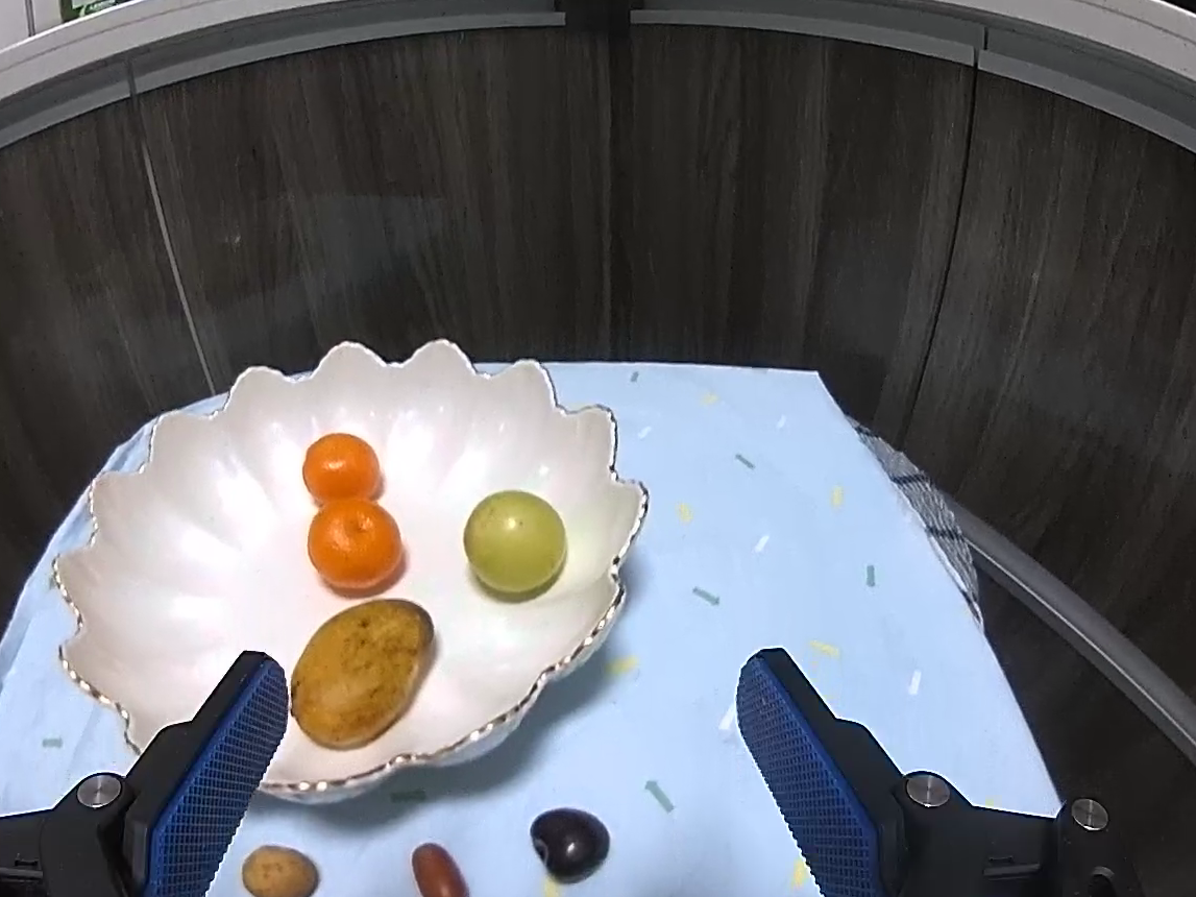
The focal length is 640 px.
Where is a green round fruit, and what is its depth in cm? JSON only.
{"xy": [515, 540], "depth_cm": 28.8}
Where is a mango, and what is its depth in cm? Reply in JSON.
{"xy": [362, 674], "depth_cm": 24.2}
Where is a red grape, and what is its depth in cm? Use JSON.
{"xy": [440, 877], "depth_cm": 19.9}
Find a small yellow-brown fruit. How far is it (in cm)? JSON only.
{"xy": [281, 874], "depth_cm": 19.3}
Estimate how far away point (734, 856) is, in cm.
20.5
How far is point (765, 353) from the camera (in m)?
0.54
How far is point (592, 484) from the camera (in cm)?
31.2
